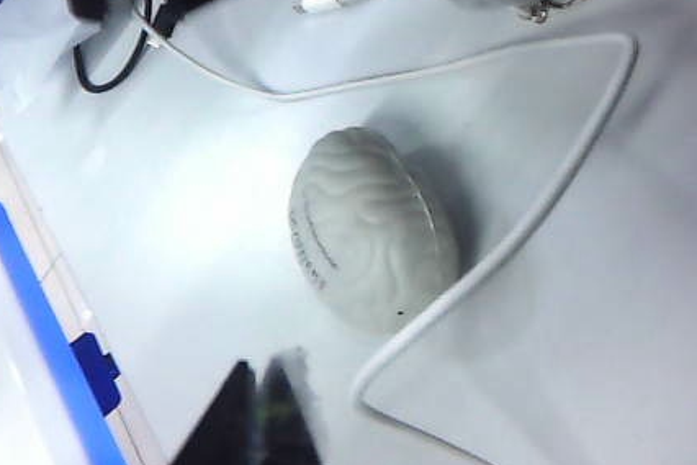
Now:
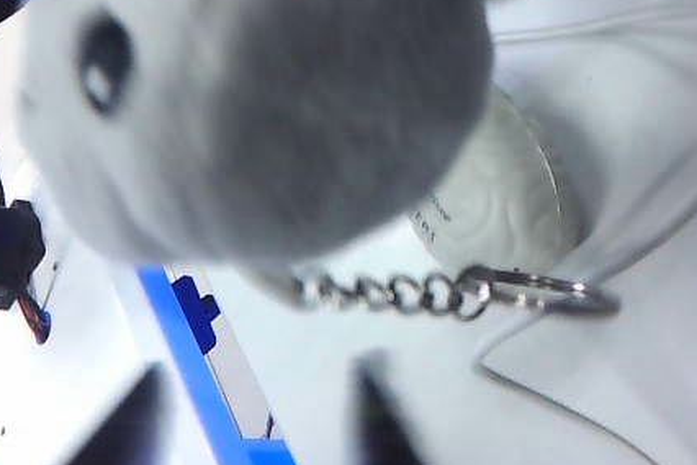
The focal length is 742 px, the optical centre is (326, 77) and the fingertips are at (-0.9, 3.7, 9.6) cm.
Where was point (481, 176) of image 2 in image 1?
[363, 223]
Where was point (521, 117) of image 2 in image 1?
[402, 165]
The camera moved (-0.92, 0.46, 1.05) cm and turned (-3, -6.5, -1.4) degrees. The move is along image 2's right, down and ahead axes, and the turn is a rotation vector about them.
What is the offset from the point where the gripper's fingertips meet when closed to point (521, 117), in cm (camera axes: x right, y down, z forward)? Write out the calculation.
Same point in image 1: (402, 165)
Lens distortion: small
With the camera's turn undone = (402, 165) rotated by (3, 6.5, 1.4) degrees = (486, 130)
Parallax in x = 486 - 521 = -35 px
Pixels from centre = 486 - 326 = 160 px
Depth = (focal length × move right - pixels from centre × move ahead) / parallax = (742 × (-0.92) - 160 × 1.05) / (-35) = (-682.64 - 168) / (-35) = -850.64 / (-35) = 24.3 cm
Right of the camera = (x - centre x) × depth / focal length = (521 - 326) × 24.3 / 742 = 6.4 cm
Down from the camera = (y - centre y) × depth / focal length = (117 - 77) × 24.3 / 742 = 1.3 cm
From the fingertips = (right, down, depth) - fingertips = (6.4, 1.3, 24.3) - (-0.9, 3.7, 9.6) = (7.3, -2.4, 14.7) cm
Would the fingertips close on that exact spot? no
